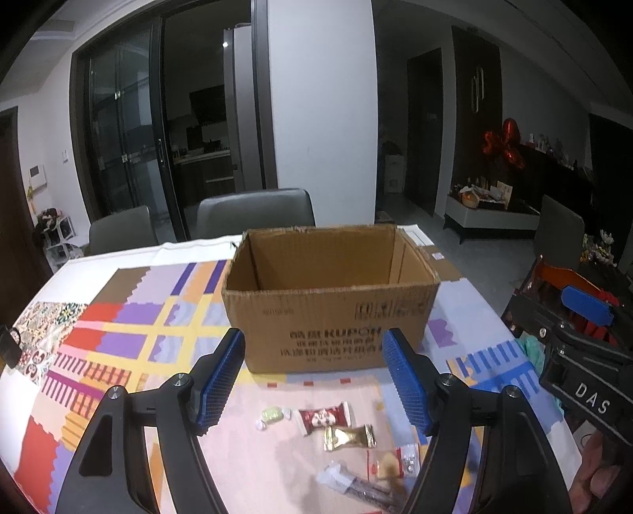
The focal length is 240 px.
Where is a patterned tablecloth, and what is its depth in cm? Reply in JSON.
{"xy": [118, 336], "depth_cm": 35.9}
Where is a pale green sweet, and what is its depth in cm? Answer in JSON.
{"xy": [273, 414], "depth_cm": 25.5}
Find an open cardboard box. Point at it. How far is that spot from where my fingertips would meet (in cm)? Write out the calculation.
Where the fingertips would meet: pixel (313, 332), depth ≈ 13.1 cm
Open cardboard box: pixel (332, 304), depth ≈ 23.7 cm
Ahead = object depth - fingertip depth = 23.7 - 13.1 = 10.6 cm
Right of the fingertips ≈ 1.9 cm
Down from the fingertips ≈ 0.0 cm
Distance = √(ahead² + right² + down²) = √(10.6² + 1.9² + 0.0²) = 10.8 cm
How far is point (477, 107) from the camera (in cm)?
156.4
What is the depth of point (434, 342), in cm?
34.4
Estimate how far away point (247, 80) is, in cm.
108.3
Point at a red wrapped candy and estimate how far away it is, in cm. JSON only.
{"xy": [325, 416], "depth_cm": 24.4}
